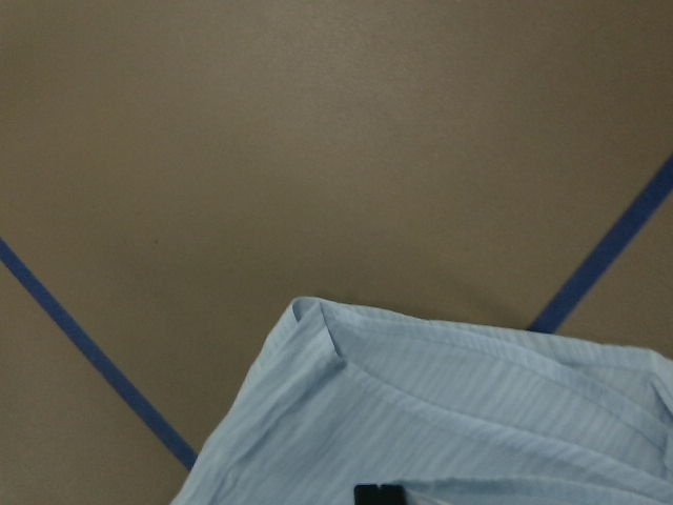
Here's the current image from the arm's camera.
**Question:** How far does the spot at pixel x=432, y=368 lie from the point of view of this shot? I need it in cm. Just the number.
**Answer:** 22.9

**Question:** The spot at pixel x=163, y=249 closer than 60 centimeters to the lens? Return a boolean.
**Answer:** True

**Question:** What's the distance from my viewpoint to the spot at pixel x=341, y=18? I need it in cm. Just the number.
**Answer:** 26.3

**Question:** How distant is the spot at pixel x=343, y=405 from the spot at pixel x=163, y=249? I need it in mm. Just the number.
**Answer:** 133

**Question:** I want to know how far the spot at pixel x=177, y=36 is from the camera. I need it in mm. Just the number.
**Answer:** 292

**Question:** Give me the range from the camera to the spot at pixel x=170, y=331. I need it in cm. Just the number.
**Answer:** 26.9

